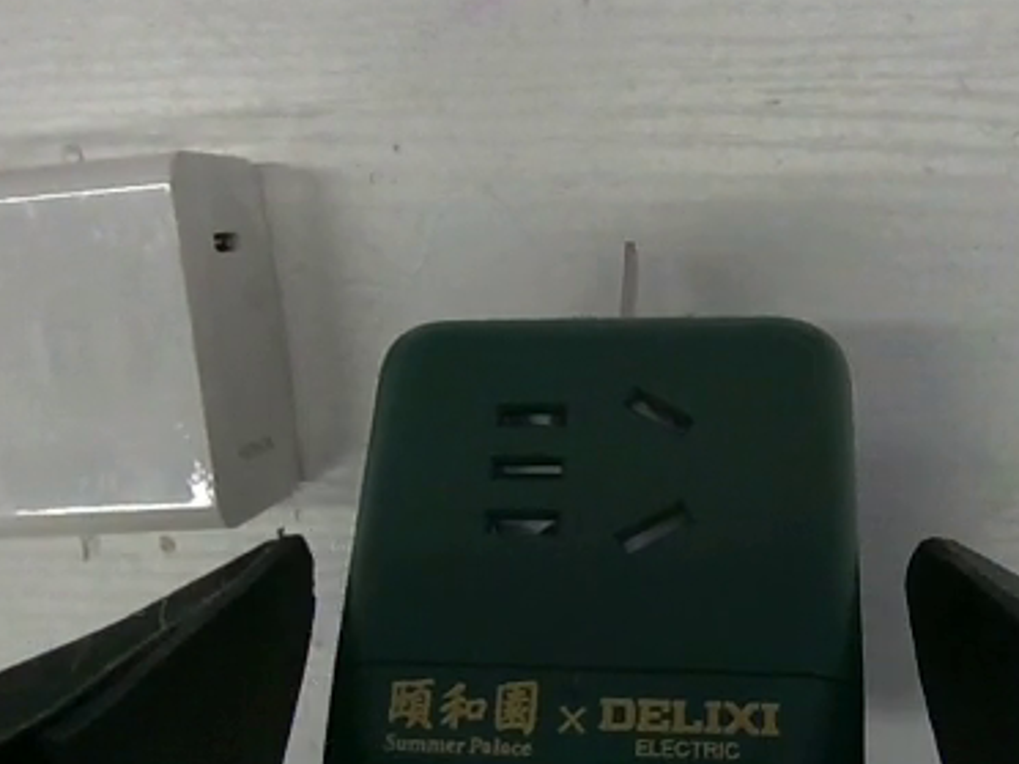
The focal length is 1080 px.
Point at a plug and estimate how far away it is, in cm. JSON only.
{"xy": [601, 655], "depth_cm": 10.8}
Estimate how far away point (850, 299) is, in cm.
16.5
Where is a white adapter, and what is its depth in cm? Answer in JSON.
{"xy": [69, 327], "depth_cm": 15.1}
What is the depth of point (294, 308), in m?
0.176
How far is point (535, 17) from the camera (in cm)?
16.2
